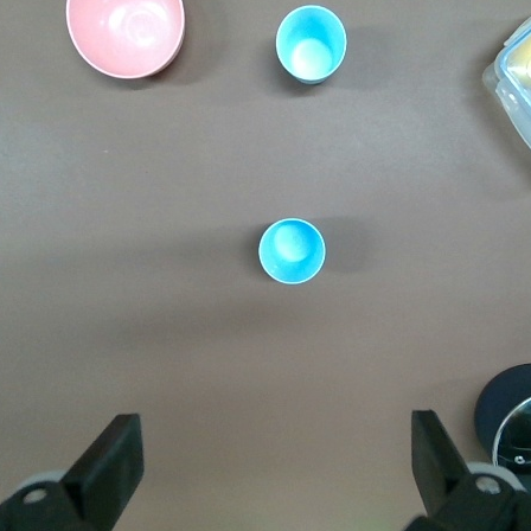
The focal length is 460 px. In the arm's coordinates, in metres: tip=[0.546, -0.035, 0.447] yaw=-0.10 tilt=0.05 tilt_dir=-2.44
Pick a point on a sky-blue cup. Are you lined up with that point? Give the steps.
Sky-blue cup: pixel (290, 248)
Spot straight below the gripper: (309, 244)
Offset right in the image ≈ -0.025 m
Offset up in the image ≈ -0.004 m
Image right, in the arm's axes = (cos(yaw), sin(yaw)) = (cos(-0.10), sin(-0.10)) = (0.995, -0.100)
Image up, in the arm's axes = (-sin(yaw), cos(yaw)) = (0.100, 0.995)
Move = offset right · image right + offset up · image up = -0.025 · (0.995, -0.100) + (-0.004) · (0.100, 0.995) = (-0.025, -0.001) m
Target = tip + move = (0.546, -0.035) + (-0.025, -0.001) = (0.521, -0.036) m
Distance to move = √((-0.025)² + (-0.001)²) = 0.025 m
Lined up (within 0.02 m)? 0.025 ≥ 0.02, so no
